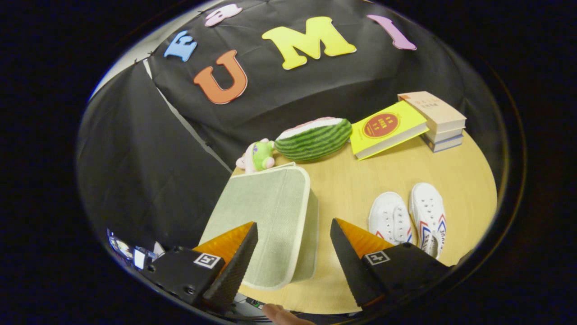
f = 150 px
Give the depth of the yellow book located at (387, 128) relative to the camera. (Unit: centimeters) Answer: About 37.6 cm.
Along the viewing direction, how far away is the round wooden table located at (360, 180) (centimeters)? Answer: About 38.2 cm.
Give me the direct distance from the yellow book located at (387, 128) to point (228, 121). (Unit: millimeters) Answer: About 825 mm.
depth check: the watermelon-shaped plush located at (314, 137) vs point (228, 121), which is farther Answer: Point (228, 121).
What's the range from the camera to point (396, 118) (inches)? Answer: About 14.6 in.
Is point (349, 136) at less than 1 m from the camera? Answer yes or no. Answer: Yes.
